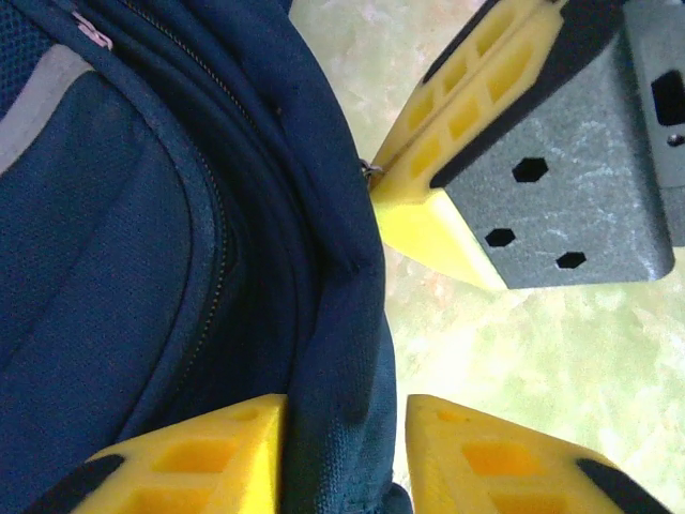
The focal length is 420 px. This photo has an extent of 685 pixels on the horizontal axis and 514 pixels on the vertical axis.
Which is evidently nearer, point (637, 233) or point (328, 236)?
point (637, 233)

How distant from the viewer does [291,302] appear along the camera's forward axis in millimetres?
122

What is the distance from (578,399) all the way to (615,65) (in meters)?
0.24

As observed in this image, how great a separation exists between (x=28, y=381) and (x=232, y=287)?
0.05 metres

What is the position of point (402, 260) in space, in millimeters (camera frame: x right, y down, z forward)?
(33, 2, 231)

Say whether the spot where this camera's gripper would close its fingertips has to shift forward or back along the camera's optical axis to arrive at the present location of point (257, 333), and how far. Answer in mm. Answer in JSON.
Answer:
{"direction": "forward", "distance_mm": 33}

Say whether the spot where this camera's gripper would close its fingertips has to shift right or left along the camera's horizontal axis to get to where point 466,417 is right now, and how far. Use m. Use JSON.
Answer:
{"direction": "right", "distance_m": 0.022}

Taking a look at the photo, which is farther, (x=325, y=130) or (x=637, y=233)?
(x=325, y=130)

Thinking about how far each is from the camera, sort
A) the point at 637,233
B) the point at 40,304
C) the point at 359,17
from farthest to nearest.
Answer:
the point at 359,17 → the point at 40,304 → the point at 637,233

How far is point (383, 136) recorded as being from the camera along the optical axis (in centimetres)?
24.3

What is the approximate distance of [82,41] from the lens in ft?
0.36

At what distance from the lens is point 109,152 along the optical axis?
0.11m

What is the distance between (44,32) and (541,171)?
126mm

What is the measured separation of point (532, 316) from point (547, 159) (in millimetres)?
201

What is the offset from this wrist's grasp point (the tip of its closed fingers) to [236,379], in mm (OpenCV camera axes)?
(-33, 7, 31)

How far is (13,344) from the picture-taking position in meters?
0.10

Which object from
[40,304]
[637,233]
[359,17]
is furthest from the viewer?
[359,17]

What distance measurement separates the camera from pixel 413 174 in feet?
0.32

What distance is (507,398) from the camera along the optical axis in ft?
0.77

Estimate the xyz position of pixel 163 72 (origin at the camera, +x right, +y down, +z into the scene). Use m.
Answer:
(-0.051, -0.052, 0.119)

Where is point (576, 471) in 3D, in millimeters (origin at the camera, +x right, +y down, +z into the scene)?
(34, 31, 60)

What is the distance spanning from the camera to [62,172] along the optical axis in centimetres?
10.7

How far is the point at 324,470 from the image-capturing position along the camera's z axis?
79 millimetres

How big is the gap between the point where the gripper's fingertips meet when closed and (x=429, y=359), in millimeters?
139

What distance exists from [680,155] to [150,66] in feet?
0.42

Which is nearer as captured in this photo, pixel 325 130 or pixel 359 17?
pixel 325 130

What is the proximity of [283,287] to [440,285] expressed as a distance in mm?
132
